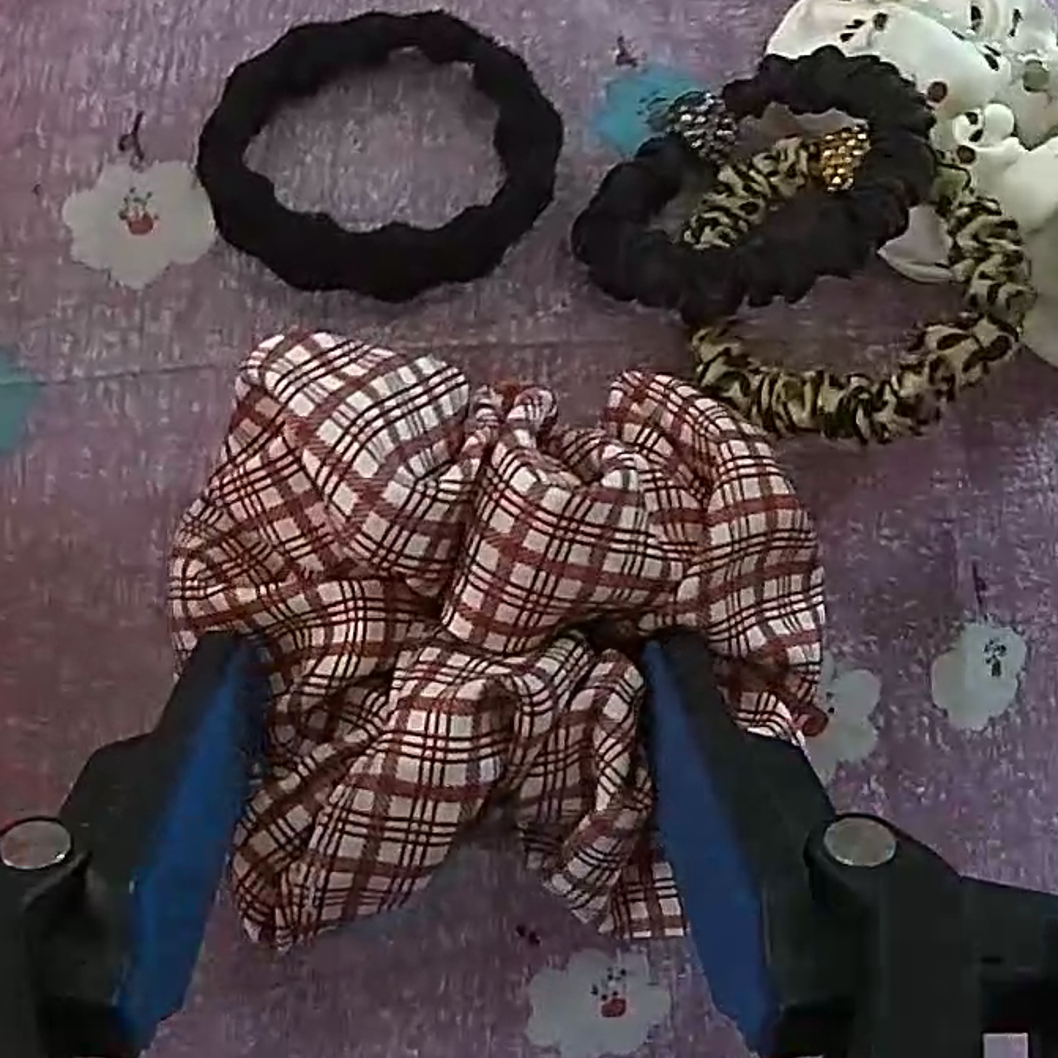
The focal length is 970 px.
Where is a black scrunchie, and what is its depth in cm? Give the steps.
Position in the image: (312, 253)
Edge pixels: (197, 156), (558, 156)
Size in the image = 558 - 197 = 361 px
Real size: about 5.8 cm
Distance = focal length * real size / size in the image = 970 * 5.8 / 361 = 15.6 cm
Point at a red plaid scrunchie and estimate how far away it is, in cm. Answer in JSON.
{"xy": [418, 544], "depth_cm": 10.8}
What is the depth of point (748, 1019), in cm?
6.5
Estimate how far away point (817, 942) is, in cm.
6.6
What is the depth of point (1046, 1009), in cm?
6.0
